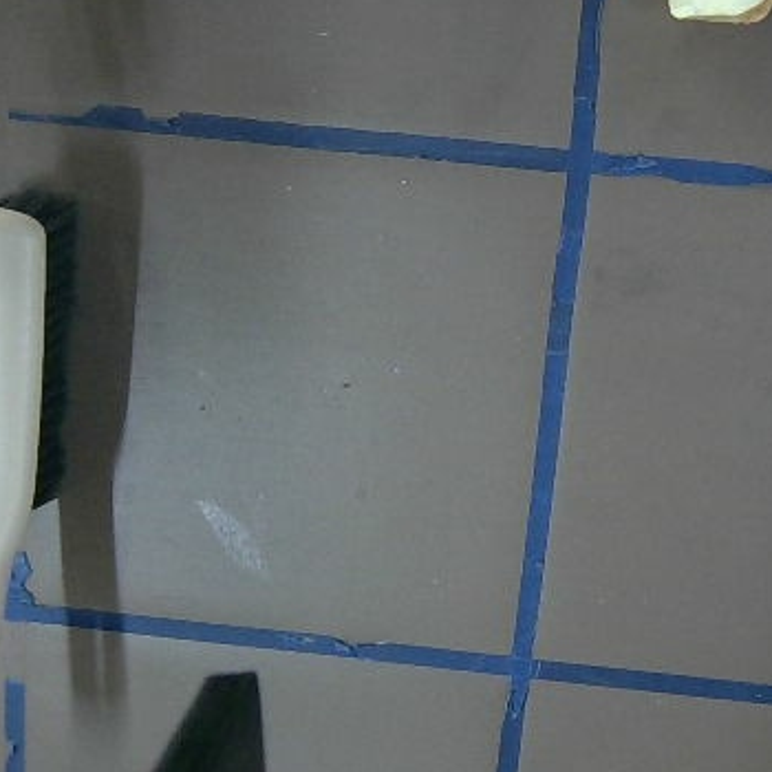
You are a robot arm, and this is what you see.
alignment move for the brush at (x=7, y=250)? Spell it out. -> left by twenty centimetres, then up by six centimetres
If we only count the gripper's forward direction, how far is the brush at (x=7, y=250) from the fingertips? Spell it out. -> twenty-five centimetres
